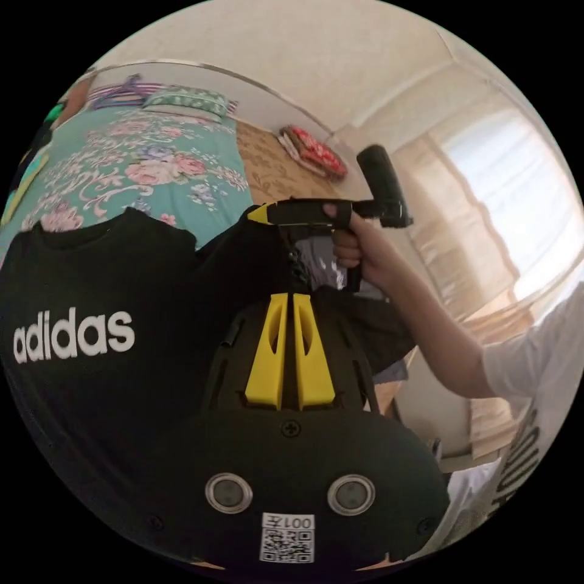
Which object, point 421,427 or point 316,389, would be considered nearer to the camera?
point 316,389

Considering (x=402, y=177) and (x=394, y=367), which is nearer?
(x=394, y=367)

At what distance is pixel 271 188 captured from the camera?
614mm

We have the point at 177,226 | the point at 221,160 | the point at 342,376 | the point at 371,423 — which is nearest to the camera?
the point at 371,423

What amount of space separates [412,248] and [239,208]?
118.1 centimetres

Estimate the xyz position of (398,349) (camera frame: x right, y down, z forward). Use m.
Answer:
(0.447, 0.228, 0.639)

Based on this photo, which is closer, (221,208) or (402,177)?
(221,208)

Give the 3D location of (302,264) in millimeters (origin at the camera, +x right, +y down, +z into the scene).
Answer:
(22, -87, 454)

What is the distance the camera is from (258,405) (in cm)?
6.0

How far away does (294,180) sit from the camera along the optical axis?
0.806 meters

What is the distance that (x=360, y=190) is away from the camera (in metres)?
1.249

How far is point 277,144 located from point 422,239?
1.301m

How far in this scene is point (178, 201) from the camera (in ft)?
1.010

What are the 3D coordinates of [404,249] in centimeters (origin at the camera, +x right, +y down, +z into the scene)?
(80.7, -34.8, 107.9)

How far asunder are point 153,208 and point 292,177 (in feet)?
2.557

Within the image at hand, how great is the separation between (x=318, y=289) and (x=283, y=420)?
0.408m

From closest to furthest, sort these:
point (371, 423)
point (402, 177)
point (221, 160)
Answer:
1. point (371, 423)
2. point (221, 160)
3. point (402, 177)

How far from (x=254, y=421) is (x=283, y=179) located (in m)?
0.916

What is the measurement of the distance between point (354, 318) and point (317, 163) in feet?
4.081

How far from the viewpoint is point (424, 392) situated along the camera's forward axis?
43.46 inches

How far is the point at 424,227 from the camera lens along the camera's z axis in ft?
3.167

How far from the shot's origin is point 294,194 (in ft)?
2.342

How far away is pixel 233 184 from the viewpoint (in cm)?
46.4
